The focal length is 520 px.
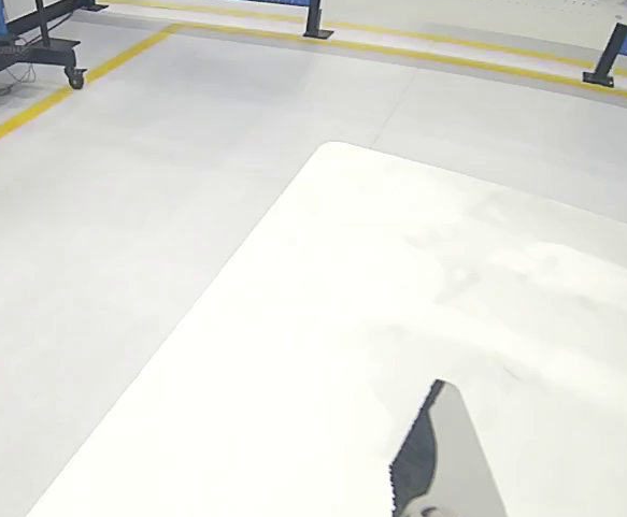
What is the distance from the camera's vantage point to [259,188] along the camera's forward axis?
1.91 metres

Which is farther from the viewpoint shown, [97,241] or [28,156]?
[28,156]

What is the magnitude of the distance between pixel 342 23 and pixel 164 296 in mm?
2414

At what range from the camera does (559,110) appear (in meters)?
2.73

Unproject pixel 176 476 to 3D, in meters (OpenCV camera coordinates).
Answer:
(-0.097, 0.163, 0.361)

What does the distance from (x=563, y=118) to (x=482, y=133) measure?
1.452ft

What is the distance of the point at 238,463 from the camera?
383 millimetres

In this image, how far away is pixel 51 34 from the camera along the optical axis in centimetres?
310.0

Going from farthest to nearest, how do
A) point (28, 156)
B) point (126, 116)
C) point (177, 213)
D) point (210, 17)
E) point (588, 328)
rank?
point (210, 17), point (126, 116), point (28, 156), point (177, 213), point (588, 328)

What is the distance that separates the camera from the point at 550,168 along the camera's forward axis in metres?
2.26

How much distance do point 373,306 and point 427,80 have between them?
2529 millimetres

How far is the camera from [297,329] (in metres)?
0.52

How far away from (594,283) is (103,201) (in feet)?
4.91

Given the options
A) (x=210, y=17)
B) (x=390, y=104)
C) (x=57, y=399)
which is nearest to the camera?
(x=57, y=399)

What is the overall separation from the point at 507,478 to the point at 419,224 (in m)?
0.34

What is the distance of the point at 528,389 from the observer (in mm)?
511

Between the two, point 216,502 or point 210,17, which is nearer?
point 216,502

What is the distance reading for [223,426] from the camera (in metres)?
0.41

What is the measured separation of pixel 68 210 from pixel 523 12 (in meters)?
2.46

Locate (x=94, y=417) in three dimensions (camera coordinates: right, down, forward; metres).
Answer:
(-0.475, 0.346, 1.044)

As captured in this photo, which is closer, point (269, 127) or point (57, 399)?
point (57, 399)

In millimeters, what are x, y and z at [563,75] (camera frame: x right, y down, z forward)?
(1172, -862, 3026)

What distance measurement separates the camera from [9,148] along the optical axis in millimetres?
1966
